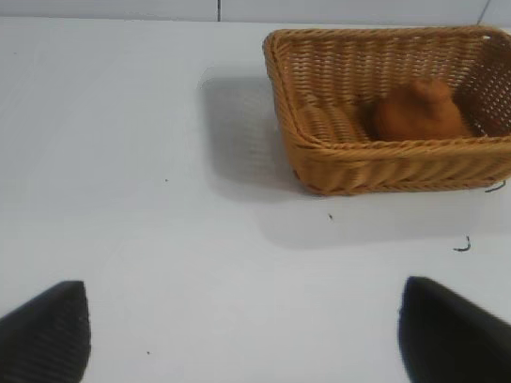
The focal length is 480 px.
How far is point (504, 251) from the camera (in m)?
0.452
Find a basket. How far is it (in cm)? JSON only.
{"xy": [394, 163], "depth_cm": 42.1}
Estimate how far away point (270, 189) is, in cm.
48.1
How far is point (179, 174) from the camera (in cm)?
48.6
